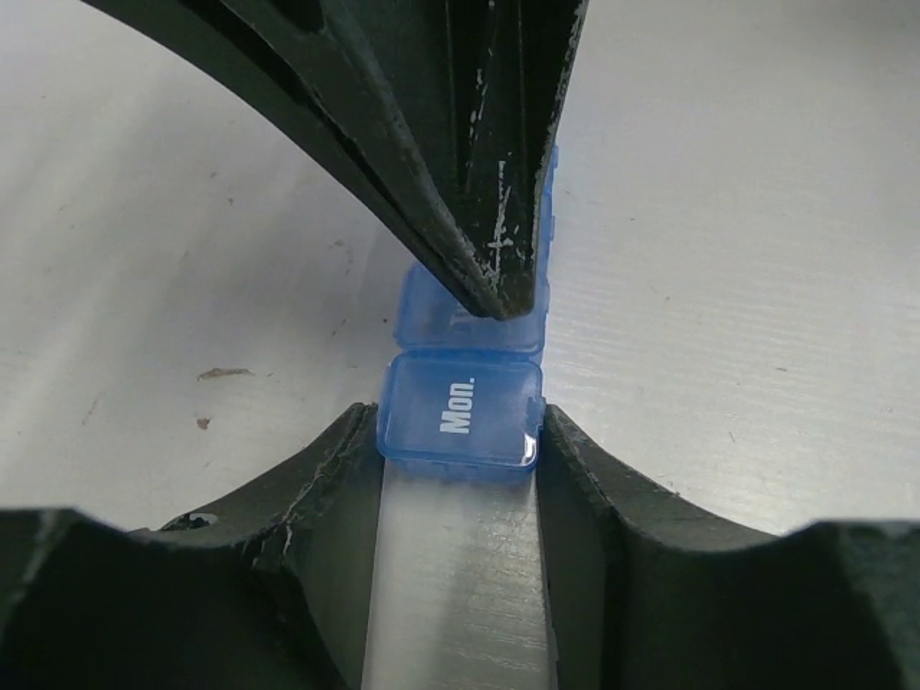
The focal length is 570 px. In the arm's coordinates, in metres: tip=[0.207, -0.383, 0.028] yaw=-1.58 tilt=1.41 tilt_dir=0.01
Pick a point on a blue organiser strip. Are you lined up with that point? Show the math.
Blue organiser strip: pixel (462, 401)
Spot straight below the gripper: (461, 418)
Offset right in the image ≈ 0.001 m
Offset up in the image ≈ -0.002 m
Image right, in the arm's axes = (cos(yaw), sin(yaw)) = (cos(-1.58), sin(-1.58)) = (-0.009, -1.000)
Image up, in the arm's axes = (-sin(yaw), cos(yaw)) = (1.000, -0.009)
Move = offset right × image right + offset up × image up = 0.001 × (-0.009, -1.000) + (-0.002) × (1.000, -0.009) = (-0.002, -0.001) m
New position = tip + move = (0.207, -0.383) + (-0.002, -0.001) = (0.205, -0.384) m
Distance to move = √((-0.002)² + (-0.001)²) = 0.002 m
Lined up (within 0.02 m)? 0.002 < 0.02, so yes
